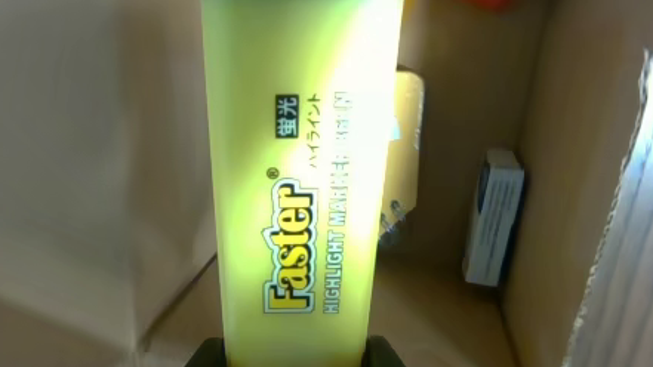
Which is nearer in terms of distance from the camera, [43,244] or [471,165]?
[43,244]

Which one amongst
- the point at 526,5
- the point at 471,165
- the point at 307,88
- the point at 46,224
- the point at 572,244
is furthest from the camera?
the point at 471,165

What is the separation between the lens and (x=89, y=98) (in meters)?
0.143

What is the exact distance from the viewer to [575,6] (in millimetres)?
164

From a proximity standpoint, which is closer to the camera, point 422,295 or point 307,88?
point 307,88

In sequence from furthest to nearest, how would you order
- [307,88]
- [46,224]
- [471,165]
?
1. [471,165]
2. [46,224]
3. [307,88]

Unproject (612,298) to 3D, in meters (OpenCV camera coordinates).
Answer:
(0.132, 0.053, 0.230)

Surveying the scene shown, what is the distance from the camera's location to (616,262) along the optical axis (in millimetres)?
225

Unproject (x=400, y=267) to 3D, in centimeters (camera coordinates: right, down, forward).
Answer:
(3.5, 4.0, 23.3)

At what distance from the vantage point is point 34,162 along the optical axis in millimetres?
156

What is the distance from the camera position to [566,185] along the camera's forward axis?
151 mm

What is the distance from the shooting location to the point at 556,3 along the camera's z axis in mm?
186

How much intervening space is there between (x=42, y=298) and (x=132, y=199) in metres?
0.062

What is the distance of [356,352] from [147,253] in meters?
0.109

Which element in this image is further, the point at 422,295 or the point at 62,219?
the point at 422,295

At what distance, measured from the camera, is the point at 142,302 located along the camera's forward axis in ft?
0.540

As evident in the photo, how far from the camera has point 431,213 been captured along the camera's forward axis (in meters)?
0.230

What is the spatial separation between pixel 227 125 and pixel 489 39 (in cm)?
17.0

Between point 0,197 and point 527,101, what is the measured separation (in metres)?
0.211

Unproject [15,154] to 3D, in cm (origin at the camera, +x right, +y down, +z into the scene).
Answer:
(-10.8, -1.0, 15.8)

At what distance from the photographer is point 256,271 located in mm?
71

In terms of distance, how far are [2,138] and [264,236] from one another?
139 mm
